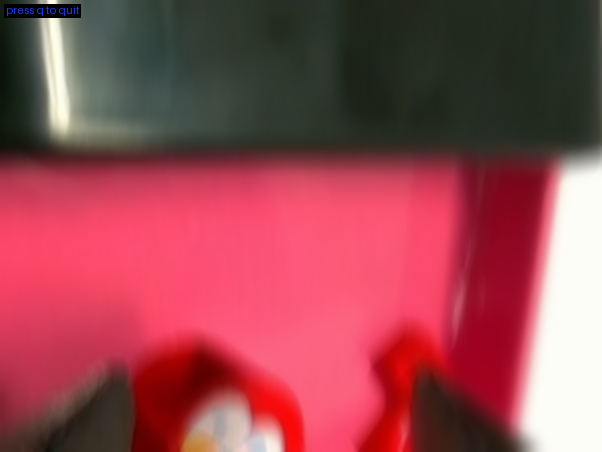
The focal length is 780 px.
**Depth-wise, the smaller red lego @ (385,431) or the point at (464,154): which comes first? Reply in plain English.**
Should be the point at (464,154).

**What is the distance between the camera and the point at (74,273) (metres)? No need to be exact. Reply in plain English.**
It's roughly 0.18 metres from the lens.

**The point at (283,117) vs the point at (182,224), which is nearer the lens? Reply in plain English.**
The closer one is the point at (283,117).

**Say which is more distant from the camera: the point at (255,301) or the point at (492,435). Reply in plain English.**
I think the point at (255,301).

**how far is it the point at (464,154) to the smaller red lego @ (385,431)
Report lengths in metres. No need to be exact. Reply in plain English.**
0.10 metres or so.

